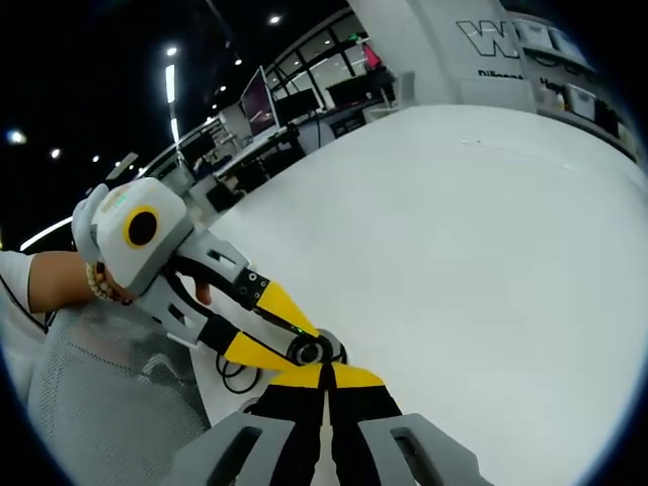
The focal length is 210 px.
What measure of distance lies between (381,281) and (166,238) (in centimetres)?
16.5

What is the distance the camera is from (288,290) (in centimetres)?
21.5

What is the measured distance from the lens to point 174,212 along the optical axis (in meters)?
0.11

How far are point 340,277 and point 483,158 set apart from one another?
0.941ft

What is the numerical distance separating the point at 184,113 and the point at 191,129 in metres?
0.52

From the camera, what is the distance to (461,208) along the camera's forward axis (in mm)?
193

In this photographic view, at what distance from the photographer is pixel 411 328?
0.448 feet

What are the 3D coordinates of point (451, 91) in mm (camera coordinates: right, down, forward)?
(848, -1128, 954)

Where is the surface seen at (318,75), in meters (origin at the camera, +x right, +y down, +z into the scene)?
(-0.145, -3.008, 2.624)

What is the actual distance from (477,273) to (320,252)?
0.524ft

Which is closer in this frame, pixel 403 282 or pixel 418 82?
pixel 403 282

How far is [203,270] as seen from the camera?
0.459 ft

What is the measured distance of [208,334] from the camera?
0.11 meters

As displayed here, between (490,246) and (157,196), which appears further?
(490,246)

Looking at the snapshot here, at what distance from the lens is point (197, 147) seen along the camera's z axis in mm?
2380

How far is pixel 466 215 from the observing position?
0.602ft

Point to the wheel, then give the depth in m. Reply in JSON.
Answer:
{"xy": [309, 350], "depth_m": 0.134}

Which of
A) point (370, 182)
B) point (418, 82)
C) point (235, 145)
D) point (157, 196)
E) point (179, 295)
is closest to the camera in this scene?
point (157, 196)
